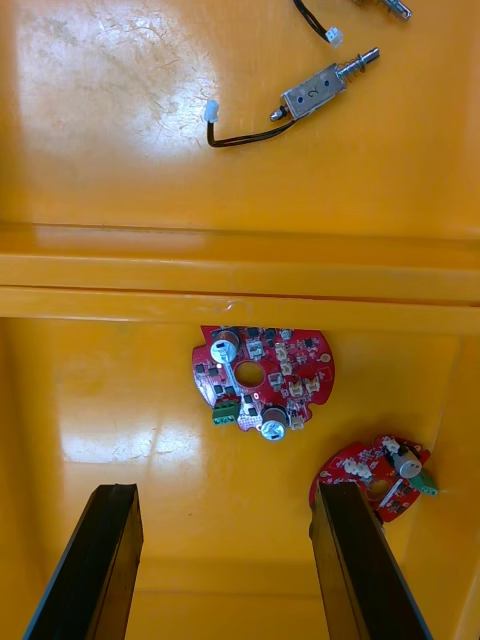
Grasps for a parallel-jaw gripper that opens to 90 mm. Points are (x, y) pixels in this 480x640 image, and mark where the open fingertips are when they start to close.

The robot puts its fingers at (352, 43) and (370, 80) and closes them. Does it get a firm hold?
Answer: Yes

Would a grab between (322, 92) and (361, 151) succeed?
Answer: No

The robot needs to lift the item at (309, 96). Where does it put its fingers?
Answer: [[300, 54], [339, 122]]

